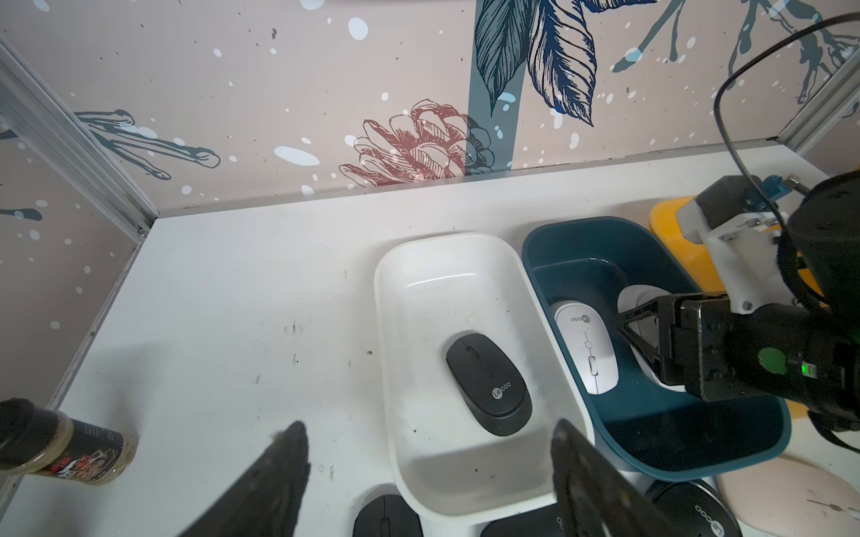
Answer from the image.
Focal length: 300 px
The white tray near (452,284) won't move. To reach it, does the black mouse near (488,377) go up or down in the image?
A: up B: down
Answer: A
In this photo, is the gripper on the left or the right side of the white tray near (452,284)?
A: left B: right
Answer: A
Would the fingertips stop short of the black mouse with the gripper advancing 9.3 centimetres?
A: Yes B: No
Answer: A
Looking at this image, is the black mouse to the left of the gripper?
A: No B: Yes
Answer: A
